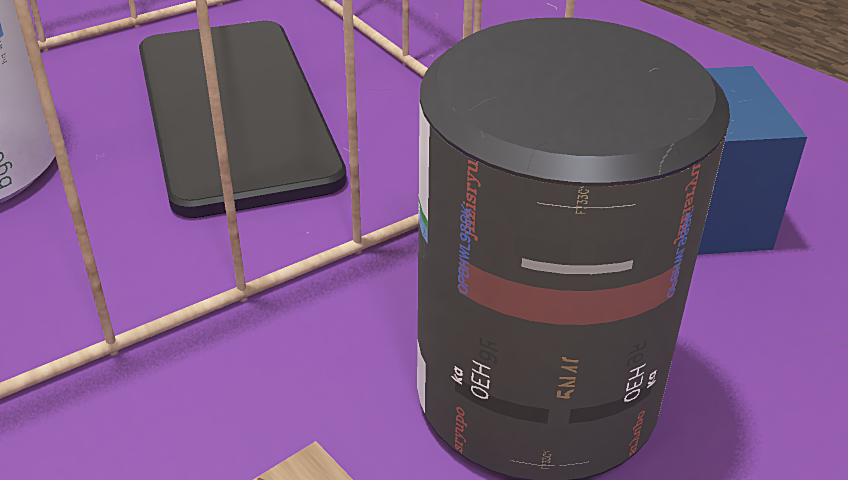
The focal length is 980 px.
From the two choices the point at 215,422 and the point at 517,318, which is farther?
the point at 215,422

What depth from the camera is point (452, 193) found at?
0.227 meters

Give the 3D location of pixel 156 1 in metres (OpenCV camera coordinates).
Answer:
(-0.141, -0.125, 0.515)

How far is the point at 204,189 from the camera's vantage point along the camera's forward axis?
1.216 ft

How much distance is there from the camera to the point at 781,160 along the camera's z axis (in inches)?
13.12

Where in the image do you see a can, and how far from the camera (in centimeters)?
(558, 238), 21.8 centimeters

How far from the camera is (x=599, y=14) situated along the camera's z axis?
0.508 metres

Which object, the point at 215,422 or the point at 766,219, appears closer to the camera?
the point at 215,422

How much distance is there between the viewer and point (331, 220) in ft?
1.213

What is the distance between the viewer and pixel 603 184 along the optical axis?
208mm

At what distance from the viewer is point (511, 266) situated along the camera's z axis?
0.743ft

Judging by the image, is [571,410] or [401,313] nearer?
[571,410]

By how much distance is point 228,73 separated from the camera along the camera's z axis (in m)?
0.440

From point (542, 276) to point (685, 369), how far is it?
4.24 inches

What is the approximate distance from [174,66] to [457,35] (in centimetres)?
13.9

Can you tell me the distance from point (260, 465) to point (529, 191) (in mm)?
123

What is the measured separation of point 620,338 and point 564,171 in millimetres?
53

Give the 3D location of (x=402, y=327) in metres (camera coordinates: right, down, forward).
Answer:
(-0.007, 0.029, 0.325)
